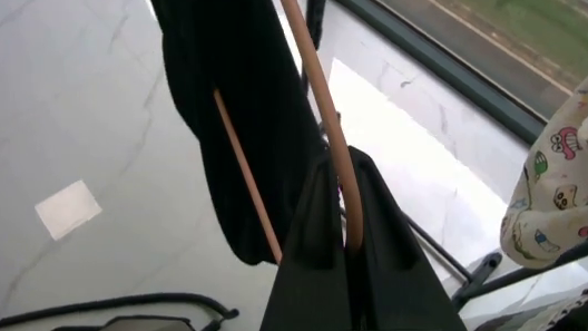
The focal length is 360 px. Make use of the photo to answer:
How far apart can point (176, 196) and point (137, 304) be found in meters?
0.328

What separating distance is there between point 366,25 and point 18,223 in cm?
140.6

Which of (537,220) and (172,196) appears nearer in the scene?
(537,220)

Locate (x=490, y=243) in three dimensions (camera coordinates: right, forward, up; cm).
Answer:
(59.2, 105.3, -23.4)

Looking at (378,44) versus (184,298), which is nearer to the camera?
(184,298)

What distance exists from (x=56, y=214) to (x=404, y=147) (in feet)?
3.595

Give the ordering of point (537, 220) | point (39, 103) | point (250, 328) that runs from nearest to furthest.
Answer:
point (537, 220) → point (250, 328) → point (39, 103)

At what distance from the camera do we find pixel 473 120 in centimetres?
127.2

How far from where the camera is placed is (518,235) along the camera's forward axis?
0.510m

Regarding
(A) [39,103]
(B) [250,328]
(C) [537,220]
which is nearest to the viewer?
(C) [537,220]

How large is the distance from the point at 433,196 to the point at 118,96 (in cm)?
115.0

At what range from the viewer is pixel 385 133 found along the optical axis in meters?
1.249

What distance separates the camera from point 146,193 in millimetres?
1131

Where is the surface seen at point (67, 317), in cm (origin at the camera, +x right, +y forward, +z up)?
(-57.0, 92.2, -38.2)

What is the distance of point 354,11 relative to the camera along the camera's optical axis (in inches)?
60.41

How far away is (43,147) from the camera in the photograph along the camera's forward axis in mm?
1167

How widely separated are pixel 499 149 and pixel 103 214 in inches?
50.92

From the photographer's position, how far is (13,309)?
0.920 meters

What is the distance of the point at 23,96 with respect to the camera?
4.133 feet

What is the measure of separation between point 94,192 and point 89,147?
0.169m

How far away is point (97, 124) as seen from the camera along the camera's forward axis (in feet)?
4.065

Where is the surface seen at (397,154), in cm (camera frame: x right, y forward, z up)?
(35.1, 120.8, 3.9)

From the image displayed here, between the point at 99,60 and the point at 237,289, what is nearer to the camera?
the point at 237,289
